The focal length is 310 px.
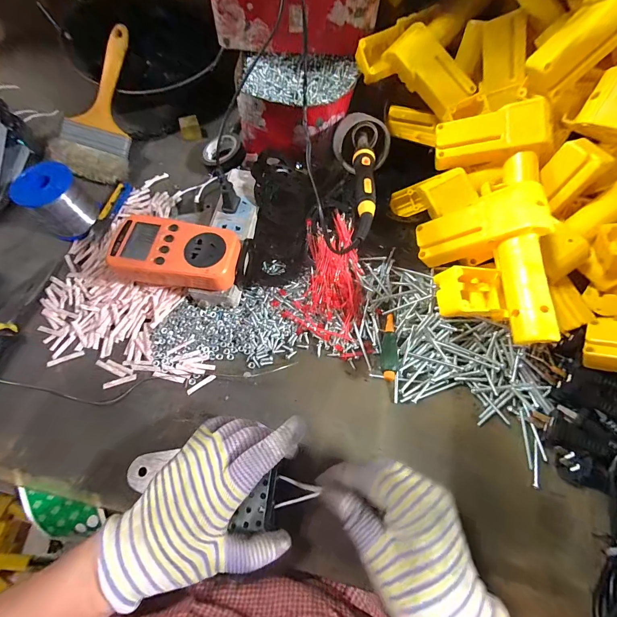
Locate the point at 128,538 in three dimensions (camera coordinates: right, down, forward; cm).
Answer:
(-12.9, 16.5, 22.4)

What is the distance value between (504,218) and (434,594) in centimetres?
29.5

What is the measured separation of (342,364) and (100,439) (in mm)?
255

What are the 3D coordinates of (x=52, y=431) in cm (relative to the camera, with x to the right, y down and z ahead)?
(-25.0, 12.1, 30.5)

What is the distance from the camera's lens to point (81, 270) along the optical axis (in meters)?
0.38

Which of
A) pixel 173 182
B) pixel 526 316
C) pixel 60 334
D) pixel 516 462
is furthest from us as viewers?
pixel 173 182

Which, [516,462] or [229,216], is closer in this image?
[516,462]

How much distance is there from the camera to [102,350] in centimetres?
33.8

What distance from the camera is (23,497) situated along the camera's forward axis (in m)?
0.28

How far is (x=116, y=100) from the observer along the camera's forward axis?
43.0cm

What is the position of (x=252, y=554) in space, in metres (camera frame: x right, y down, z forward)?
(-0.042, 0.187, 0.238)

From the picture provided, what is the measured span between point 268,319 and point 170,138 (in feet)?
1.12

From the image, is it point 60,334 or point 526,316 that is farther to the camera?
point 60,334

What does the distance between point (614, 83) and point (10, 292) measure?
66.2cm

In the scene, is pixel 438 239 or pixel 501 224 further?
pixel 438 239

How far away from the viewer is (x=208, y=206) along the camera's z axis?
1.347 ft

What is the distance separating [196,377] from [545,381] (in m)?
0.37

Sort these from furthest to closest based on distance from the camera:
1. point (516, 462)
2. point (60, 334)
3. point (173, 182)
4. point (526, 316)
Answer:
point (173, 182) → point (60, 334) → point (516, 462) → point (526, 316)

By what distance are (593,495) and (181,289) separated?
467mm

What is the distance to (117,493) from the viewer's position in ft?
0.94

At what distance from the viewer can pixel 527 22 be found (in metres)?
0.34

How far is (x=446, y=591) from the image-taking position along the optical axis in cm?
19.2

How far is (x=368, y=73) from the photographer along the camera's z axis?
39.7 centimetres
